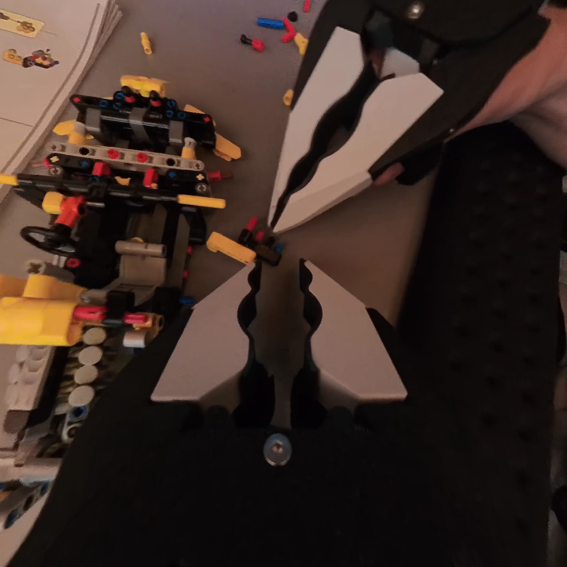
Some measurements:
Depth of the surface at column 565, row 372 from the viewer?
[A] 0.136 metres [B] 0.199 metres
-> [B]
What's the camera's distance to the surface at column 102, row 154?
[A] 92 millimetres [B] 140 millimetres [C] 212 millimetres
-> [B]
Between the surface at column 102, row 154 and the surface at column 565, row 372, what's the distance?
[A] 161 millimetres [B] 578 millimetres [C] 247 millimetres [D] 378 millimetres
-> [D]
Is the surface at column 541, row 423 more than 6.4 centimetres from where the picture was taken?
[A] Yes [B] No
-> [A]
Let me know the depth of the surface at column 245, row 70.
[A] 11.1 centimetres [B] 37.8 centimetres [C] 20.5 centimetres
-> [C]
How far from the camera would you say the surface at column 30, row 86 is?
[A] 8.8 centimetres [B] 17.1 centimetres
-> [B]
